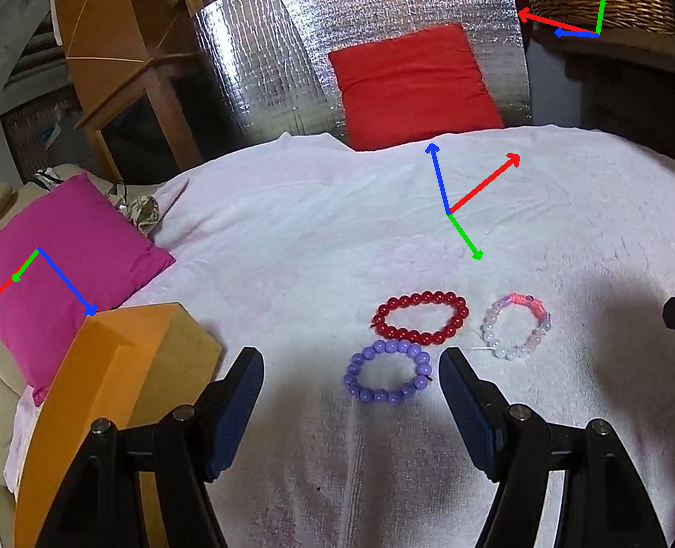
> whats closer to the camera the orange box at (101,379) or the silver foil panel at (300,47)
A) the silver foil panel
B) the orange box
B
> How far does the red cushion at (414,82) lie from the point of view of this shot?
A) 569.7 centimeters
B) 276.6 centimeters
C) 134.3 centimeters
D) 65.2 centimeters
D
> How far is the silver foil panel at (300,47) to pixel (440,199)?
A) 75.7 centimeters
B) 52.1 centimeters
A
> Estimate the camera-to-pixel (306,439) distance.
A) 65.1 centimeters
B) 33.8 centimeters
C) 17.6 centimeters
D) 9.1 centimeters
C
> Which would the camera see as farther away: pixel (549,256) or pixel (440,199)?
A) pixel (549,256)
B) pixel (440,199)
B
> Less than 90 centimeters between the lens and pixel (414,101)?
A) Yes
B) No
A
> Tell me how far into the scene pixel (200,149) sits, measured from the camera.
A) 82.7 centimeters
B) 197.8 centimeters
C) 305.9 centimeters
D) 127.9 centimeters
A
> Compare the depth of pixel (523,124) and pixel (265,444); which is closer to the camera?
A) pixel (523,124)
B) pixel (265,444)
B
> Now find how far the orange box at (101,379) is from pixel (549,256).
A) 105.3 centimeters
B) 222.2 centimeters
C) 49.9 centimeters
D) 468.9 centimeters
C
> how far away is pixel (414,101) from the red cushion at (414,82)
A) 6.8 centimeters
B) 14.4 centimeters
A
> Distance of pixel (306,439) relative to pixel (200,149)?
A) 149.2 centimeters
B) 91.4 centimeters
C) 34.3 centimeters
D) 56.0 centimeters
B
